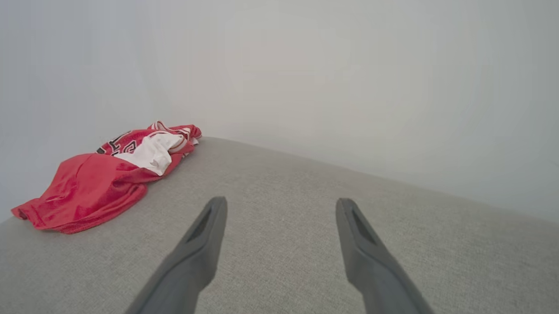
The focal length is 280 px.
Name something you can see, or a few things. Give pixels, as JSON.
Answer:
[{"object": "garment", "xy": [94, 187]}]

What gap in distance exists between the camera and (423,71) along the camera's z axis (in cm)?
46.5

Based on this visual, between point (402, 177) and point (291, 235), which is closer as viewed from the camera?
point (291, 235)

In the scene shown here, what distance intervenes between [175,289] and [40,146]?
0.973 m

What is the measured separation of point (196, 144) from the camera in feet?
1.980

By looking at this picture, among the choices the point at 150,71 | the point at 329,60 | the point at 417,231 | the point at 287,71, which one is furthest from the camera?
the point at 150,71

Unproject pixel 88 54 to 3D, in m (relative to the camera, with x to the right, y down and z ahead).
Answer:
(-0.578, -0.310, 0.826)

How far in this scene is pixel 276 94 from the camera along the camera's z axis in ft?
2.126

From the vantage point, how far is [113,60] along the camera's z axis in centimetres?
88.6

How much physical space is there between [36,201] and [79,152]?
49.8 centimetres

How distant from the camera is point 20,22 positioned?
0.687 metres

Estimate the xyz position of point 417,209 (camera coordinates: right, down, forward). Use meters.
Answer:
(0.173, 0.067, 0.350)

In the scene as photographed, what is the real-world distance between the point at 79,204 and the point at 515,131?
0.672m

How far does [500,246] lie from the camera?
0.289 m

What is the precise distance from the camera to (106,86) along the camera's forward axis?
886 mm

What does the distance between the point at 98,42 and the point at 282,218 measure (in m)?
0.858

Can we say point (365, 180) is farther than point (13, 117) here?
No

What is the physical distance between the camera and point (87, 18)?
80.0 cm
